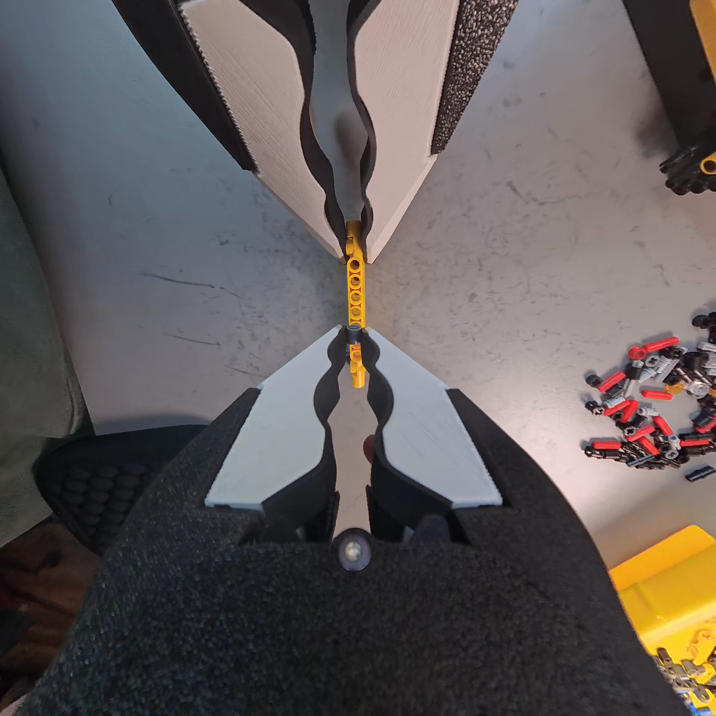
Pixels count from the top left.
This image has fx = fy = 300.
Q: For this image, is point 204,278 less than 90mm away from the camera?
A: nope
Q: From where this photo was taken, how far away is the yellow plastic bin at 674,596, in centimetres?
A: 20.1
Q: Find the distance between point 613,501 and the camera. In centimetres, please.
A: 22.5
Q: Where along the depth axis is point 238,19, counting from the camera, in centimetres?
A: 7.1
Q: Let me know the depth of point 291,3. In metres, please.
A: 0.075
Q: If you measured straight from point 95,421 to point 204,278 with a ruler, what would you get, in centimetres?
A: 15.1
